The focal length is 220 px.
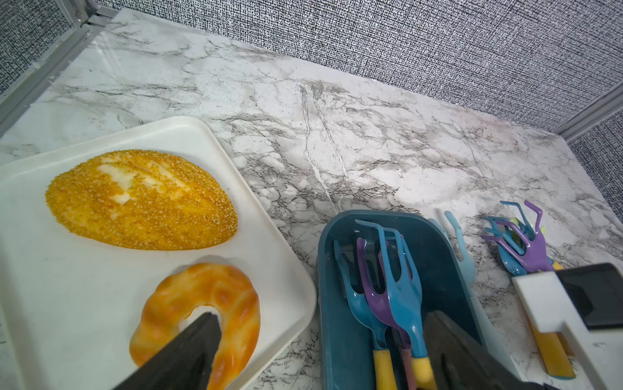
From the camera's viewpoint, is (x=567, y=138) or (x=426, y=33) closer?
(x=426, y=33)

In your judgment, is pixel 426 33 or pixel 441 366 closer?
pixel 441 366

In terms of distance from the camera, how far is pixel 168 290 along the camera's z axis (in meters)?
0.195

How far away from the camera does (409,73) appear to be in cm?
50.8

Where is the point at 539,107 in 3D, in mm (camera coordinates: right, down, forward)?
(585, -227, 575)

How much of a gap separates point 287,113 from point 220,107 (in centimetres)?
10.7

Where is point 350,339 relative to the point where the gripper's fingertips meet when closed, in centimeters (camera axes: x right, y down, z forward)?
(3.5, 9.2, 14.1)

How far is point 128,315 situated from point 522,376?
0.452 m

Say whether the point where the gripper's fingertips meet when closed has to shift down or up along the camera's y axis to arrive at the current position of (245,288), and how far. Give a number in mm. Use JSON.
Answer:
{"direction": "down", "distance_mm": 32}

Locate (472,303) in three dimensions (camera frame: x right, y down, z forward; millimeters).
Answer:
(155, 98, 220)

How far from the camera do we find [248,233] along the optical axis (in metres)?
0.261

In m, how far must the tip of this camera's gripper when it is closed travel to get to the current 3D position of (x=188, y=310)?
0.165

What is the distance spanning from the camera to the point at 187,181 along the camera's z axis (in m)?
0.214

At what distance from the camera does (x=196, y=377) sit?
8.3cm

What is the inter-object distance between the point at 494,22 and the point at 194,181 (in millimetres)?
609

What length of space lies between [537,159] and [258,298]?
683 mm

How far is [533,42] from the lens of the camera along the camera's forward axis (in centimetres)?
46.0

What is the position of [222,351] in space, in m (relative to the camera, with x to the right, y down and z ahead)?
(-0.082, 0.121, 0.185)

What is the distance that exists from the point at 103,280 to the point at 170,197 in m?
0.098

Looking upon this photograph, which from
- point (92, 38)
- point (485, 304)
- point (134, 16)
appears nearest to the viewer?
point (485, 304)

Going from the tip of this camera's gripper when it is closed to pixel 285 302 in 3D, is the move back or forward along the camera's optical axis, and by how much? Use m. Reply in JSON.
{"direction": "forward", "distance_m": 0.144}

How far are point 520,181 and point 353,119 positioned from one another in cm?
38.2

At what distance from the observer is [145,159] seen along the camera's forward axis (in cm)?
20.7

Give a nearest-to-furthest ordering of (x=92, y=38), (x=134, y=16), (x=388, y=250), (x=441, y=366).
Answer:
(x=441, y=366) < (x=388, y=250) < (x=92, y=38) < (x=134, y=16)

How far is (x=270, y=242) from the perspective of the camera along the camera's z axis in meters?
0.263

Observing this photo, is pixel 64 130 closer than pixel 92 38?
Yes

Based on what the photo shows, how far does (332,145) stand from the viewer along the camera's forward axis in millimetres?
367
